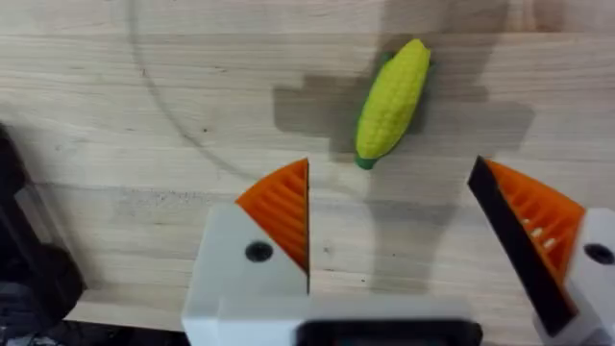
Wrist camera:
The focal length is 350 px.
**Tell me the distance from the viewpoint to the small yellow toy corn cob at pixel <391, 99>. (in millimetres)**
Estimated at 209 mm.

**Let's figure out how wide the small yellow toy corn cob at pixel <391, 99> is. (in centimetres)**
Around 3.0 cm, I'd say.

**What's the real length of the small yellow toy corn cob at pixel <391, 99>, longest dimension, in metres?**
It's about 0.092 m long.

